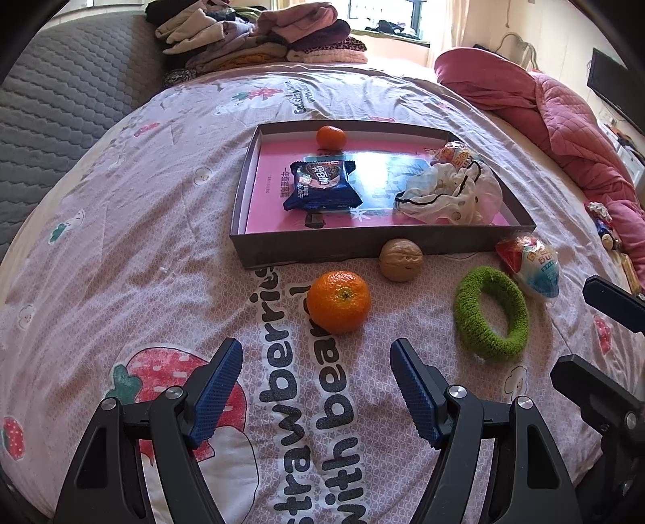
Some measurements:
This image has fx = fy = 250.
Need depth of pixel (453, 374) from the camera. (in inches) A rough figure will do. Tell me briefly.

5 in.

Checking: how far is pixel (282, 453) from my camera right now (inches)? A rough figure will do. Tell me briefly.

Estimated at 5 in.

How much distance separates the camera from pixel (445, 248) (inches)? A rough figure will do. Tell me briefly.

It's 8 in away.

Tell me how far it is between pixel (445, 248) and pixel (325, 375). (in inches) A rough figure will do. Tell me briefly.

They're about 6 in apart.

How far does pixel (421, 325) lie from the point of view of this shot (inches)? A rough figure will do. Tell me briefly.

6 in, roughly.

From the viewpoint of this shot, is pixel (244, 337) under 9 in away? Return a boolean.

True

